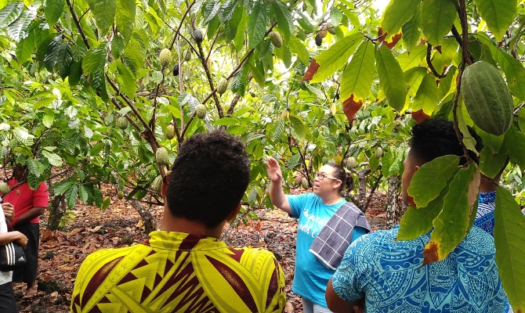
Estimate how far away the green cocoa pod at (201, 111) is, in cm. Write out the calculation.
Edge pixels: (200, 103), (200, 119)
Real span ≈ 7.5 cm
Span in pixels = 119 - 103 = 16 px
Focal length ≈ 370 px
Depth = focal length · real span / span in pixels = 370 · 7.5 / 16 = 173.4 cm
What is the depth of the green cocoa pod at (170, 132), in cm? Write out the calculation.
Edge pixels: (170, 124), (170, 139)
Real span ≈ 8.2 cm
Span in pixels = 139 - 124 = 15 px
Depth = focal length · real span / span in pixels = 370 · 8.2 / 15 = 202.3 cm
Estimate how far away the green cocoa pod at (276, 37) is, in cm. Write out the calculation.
Edge pixels: (271, 31), (280, 47)
Real span ≈ 8.2 cm
Span in pixels = √((280 - 271)² + (47 - 31)²) = 18 px
Depth = focal length · real span / span in pixels = 370 · 8.2 / 18 = 168.6 cm
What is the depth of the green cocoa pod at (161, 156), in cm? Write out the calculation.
Edge pixels: (162, 147), (162, 165)
Real span ≈ 8.3 cm
Span in pixels = 165 - 147 = 18 px
Depth = focal length · real span / span in pixels = 370 · 8.3 / 18 = 170.6 cm
